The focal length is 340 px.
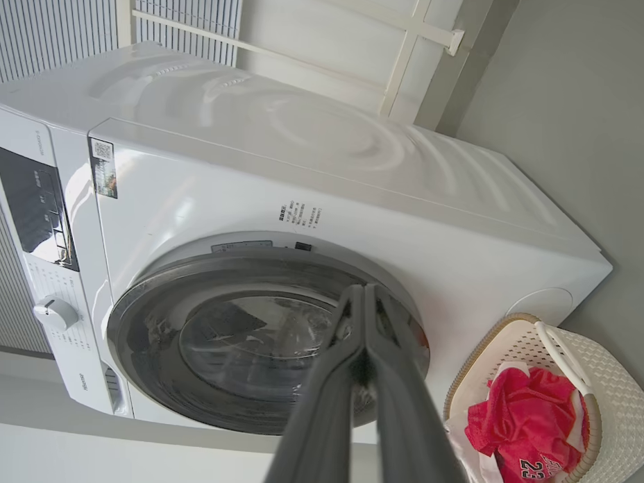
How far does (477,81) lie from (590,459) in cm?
102.6

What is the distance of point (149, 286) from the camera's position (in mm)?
410

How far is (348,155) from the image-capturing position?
1.668ft

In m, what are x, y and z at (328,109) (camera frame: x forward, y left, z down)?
(0.676, -0.014, -0.250)

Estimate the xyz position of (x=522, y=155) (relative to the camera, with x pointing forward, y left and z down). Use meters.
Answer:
(0.740, -0.447, -0.194)

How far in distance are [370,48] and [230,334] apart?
104.4cm

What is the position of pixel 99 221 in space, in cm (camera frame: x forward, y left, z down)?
(42.7, 26.2, -2.3)

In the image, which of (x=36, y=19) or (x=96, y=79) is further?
(x=36, y=19)

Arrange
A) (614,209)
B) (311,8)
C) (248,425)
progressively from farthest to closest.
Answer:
1. (311,8)
2. (248,425)
3. (614,209)

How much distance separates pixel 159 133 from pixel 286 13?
0.952 meters

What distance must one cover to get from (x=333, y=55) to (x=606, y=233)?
102.2cm

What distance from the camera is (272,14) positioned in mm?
1151

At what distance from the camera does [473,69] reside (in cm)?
100.7

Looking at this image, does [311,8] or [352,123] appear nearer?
[352,123]

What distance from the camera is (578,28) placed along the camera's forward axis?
2.116ft

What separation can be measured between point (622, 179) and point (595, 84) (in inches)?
8.18

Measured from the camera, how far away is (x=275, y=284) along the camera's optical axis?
1.359 feet

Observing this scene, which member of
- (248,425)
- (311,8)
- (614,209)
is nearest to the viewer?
(614,209)

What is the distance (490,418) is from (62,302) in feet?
2.026

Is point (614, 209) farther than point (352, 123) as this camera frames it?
No

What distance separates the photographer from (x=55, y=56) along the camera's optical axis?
1.235m

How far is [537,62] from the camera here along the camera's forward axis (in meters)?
0.760

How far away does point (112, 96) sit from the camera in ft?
1.501
